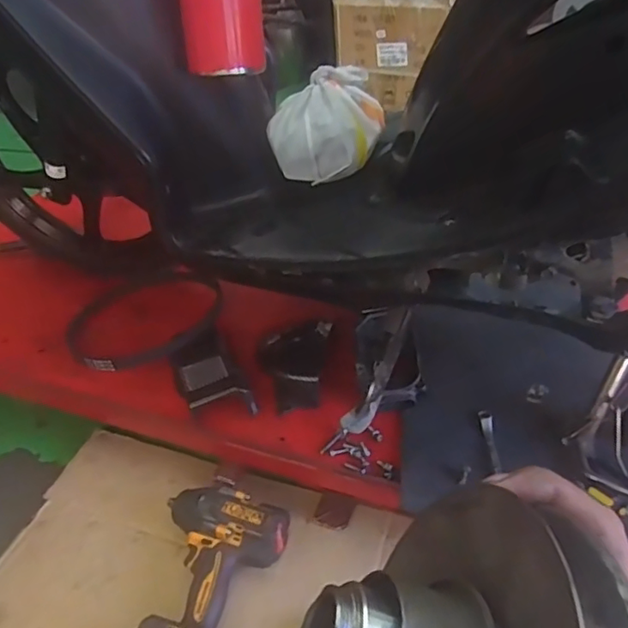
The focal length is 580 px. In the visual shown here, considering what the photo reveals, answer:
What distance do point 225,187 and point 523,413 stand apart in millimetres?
532

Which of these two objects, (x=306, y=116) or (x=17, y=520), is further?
(x=17, y=520)

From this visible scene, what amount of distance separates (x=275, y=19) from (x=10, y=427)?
2.187 meters

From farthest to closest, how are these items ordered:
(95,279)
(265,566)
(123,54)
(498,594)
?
1. (95,279)
2. (265,566)
3. (123,54)
4. (498,594)

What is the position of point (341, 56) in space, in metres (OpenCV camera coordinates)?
(0.102, -0.940, 2.112)

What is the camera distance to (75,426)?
1.024 metres

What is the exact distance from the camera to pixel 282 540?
794mm

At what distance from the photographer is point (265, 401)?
2.714ft

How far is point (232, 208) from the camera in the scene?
790 mm

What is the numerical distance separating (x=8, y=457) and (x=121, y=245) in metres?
0.420

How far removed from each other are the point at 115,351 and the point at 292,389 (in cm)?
35.8

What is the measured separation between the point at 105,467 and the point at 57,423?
173 millimetres

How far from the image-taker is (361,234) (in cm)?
64.8

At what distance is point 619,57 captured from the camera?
466 mm

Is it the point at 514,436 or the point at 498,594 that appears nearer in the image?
the point at 498,594

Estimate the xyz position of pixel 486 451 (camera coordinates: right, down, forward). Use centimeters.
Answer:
(22.9, 18.3, 77.1)

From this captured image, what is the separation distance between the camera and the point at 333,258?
2.086 feet

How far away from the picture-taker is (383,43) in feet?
6.650

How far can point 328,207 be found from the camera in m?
0.732

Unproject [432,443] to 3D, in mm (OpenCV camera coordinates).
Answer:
(162, 177, 789)

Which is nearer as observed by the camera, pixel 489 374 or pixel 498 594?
pixel 498 594

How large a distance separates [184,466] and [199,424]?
0.506 feet

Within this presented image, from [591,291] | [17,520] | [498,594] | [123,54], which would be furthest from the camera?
[17,520]
